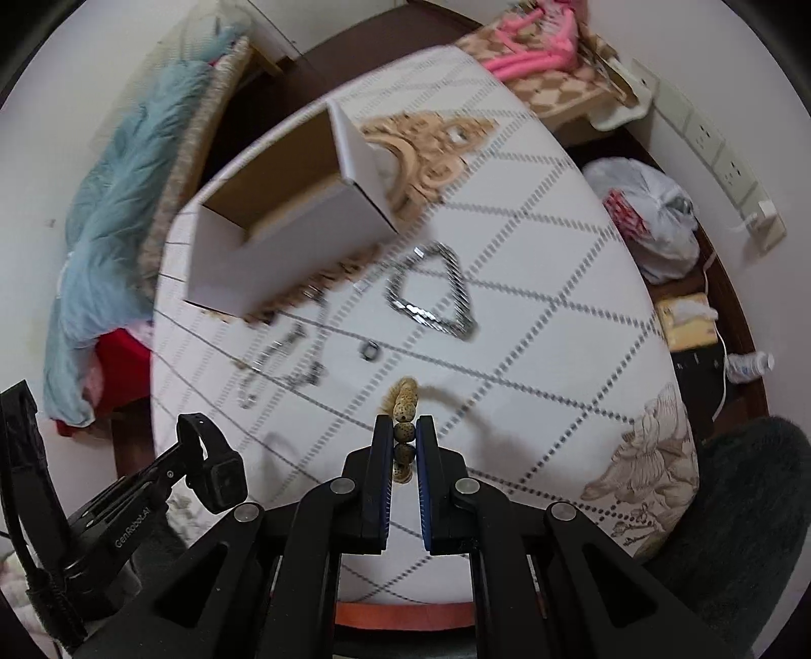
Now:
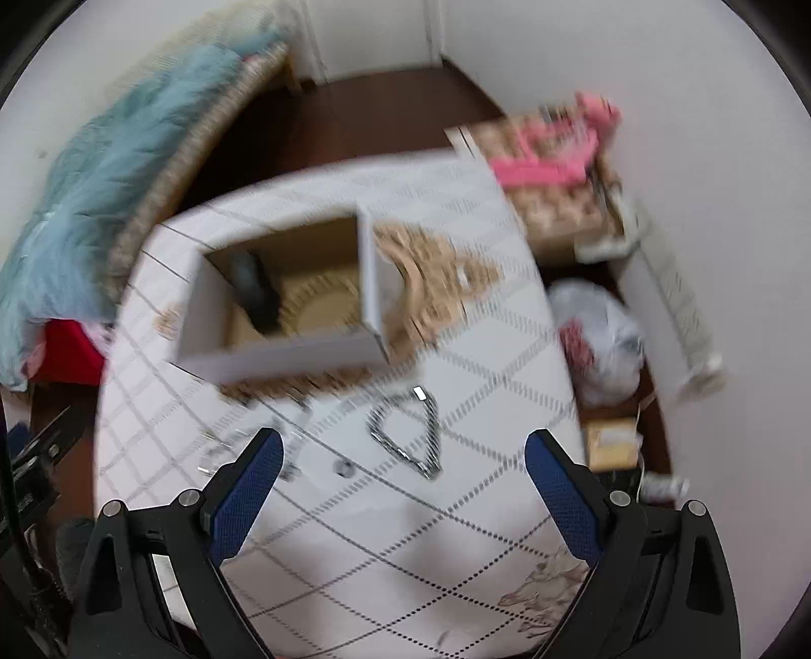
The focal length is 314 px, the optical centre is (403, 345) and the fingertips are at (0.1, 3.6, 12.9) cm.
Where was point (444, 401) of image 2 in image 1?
[463, 250]
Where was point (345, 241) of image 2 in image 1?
[327, 140]
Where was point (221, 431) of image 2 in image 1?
[251, 358]
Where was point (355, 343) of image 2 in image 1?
[341, 207]
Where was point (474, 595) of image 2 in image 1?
[548, 489]
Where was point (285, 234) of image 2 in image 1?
[266, 151]
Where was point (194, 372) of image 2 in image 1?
[215, 307]
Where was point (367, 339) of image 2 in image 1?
[348, 192]
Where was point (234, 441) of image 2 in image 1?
[263, 362]
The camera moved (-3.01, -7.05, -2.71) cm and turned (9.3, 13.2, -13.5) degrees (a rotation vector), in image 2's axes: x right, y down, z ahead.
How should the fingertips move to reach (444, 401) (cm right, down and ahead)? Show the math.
Same point in image 1: (463, 250)
Lens distortion: small
Corrected for the turn = (463, 250) rotated by (-9.3, -13.2, 13.5) degrees = (403, 312)
Parallax in y = 312 - 401 = -89 px
Pixels from centre = 312 - 345 = -33 px
Depth = (focal length * move down - pixels from centre * move ahead) / parallax = (314 * (-7.05) - (-33) * (-2.71)) / (-89) = (-2213.7 - 89.43) / (-89) = -2303.13 / (-89) = 25.9 cm
Right of the camera = (x - centre x) * depth / focal length = (444 - 403) * 25.9 / 314 = 3.4 cm
Down from the camera = (y - centre y) * depth / focal length = (401 - 345) * 25.9 / 314 = 4.6 cm
Offset = (right, down, depth) - fingertips = (3.4, 4.6, 25.9) - (0.1, 3.6, 12.9) = (3.3, 1.0, 13.0) cm
If I closed now, would that point be between the fingertips? no
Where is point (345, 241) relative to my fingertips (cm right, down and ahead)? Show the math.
Same point in image 1: (327, 140)
Lens distortion: too large to triangulate
Depth ≈ 27.9 cm
Right of the camera ≈ -5.4 cm
Down from the camera ≈ -9.8 cm
Offset = (right, down, depth) - fingertips = (-5.4, -9.8, 27.9) - (0.1, 3.6, 12.9) = (-5.5, -13.4, 15.0) cm
If I closed now, would that point be between the fingertips? no
